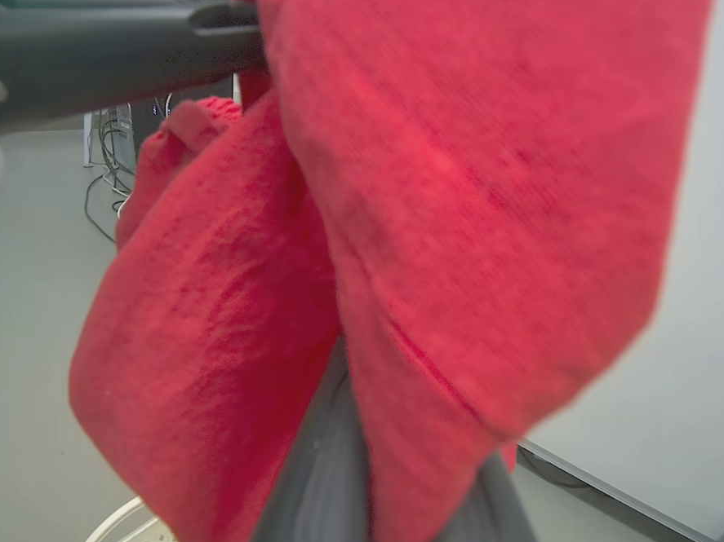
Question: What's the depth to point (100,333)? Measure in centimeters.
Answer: Point (100,333) sits about 9 centimeters away.

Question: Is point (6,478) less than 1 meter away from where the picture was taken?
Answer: Yes.

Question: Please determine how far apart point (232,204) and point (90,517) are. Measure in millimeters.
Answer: Somewhere around 697 millimeters.

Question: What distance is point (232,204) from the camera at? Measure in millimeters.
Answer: Close to 85 millimeters.

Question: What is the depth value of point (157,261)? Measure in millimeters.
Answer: 88 millimeters.

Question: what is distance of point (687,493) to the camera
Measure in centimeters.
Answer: Point (687,493) sits about 54 centimeters away.

